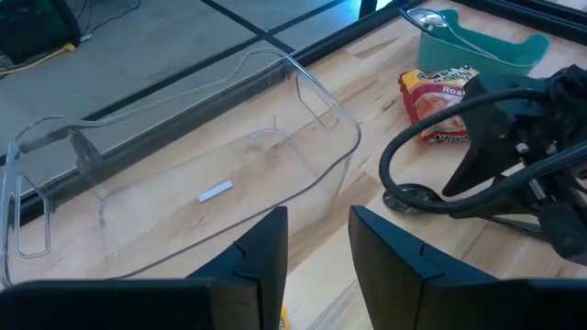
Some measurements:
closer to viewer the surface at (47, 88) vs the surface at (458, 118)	the surface at (458, 118)
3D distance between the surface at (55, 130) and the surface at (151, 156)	99 mm
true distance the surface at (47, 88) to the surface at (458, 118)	2516 mm
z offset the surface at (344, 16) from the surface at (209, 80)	478 mm
